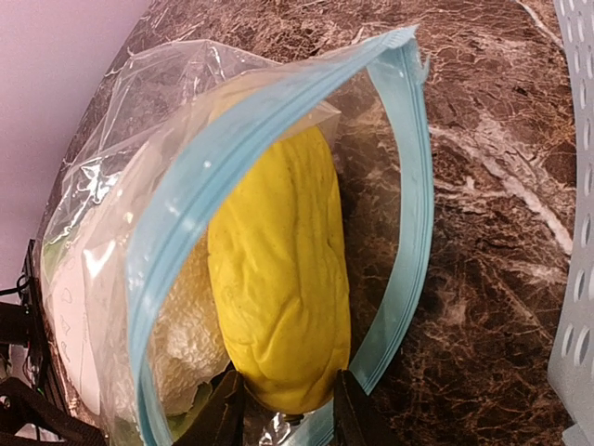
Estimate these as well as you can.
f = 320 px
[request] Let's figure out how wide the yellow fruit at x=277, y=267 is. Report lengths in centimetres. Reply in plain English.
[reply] My estimate is 4.3 cm.
